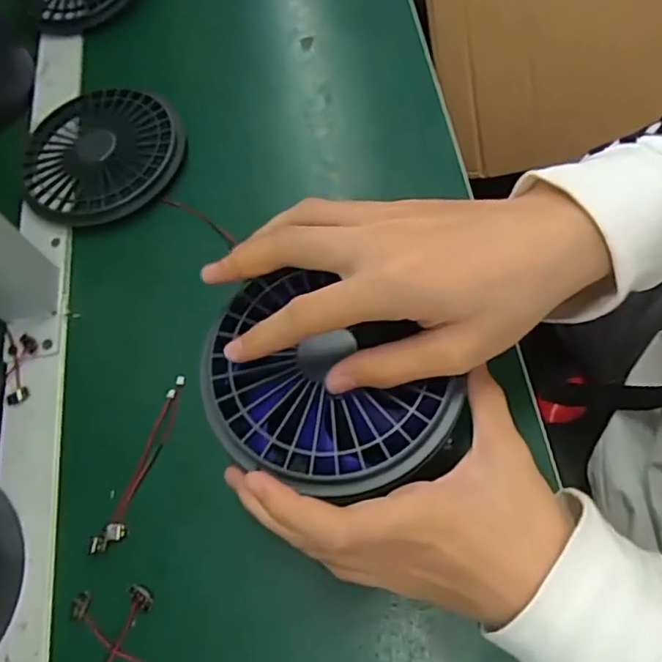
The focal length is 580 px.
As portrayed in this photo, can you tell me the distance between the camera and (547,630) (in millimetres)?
252

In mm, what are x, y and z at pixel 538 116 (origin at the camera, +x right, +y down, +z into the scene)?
(234, -242, 650)

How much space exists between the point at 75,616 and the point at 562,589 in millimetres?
260

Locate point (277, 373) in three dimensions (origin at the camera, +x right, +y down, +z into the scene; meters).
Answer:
(-0.027, 0.022, 0.292)

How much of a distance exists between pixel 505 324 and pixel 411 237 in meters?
0.06

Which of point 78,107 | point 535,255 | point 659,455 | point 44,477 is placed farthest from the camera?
point 78,107

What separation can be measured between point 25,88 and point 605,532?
569mm

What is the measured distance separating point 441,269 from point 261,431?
11.5cm

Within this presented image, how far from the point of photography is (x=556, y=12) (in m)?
0.58

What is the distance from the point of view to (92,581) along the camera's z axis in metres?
0.33

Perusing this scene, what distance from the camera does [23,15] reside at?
513 millimetres

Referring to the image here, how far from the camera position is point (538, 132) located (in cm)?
66.0

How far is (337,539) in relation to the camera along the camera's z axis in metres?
0.24

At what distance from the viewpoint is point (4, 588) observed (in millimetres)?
338

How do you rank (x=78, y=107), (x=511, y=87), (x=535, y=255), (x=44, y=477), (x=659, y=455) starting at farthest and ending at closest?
(x=511, y=87) > (x=78, y=107) > (x=659, y=455) > (x=44, y=477) > (x=535, y=255)

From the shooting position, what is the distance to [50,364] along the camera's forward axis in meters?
0.39

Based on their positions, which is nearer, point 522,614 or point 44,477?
point 522,614

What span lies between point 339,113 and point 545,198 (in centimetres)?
24.3

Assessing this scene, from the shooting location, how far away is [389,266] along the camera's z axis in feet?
0.81

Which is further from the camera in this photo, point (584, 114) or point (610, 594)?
point (584, 114)

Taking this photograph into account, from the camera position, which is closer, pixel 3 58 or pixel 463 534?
pixel 463 534

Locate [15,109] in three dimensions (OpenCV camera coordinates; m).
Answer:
(-0.284, -0.199, 0.517)

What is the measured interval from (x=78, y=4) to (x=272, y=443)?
47.3 cm
